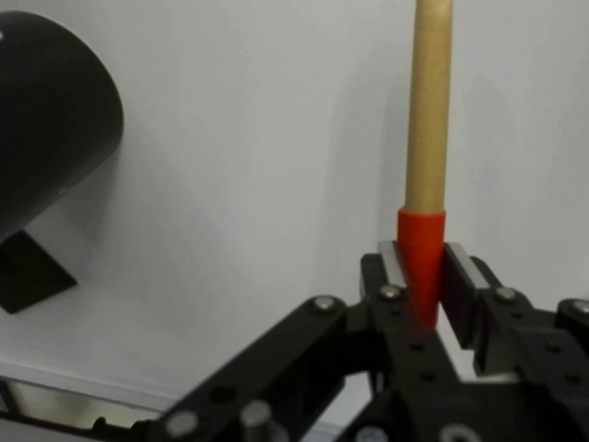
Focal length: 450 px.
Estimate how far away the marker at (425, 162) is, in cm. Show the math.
True size ≈ 1.3 cm
Endpoints: (407, 162), (445, 164)
Apparent size = √((445 - 407)² + (164 - 162)²) = 38 px
Distance = focal length · true size / apparent size = 450 · 1.3 / 38 = 15.4 cm
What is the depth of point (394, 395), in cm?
9.2
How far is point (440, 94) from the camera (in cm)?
14.5
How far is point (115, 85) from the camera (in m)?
0.233
